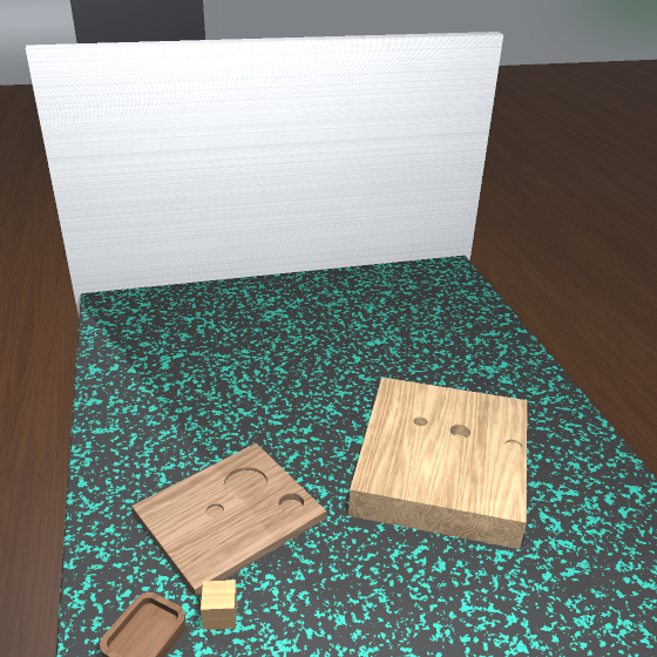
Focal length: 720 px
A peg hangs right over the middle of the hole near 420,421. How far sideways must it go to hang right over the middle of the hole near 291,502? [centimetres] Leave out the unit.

19

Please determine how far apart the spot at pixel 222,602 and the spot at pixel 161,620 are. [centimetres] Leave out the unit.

6

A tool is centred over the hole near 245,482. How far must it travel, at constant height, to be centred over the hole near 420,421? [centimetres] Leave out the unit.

22

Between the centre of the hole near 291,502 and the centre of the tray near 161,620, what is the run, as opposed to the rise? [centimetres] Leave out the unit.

21

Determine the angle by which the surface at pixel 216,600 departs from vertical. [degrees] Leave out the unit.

90

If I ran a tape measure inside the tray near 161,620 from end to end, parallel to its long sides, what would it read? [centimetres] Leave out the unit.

6

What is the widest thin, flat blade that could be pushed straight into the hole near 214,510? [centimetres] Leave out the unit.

2

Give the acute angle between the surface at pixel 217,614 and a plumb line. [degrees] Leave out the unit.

2

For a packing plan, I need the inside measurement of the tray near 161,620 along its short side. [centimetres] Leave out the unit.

4

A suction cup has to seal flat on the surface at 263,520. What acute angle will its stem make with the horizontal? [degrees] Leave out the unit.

90

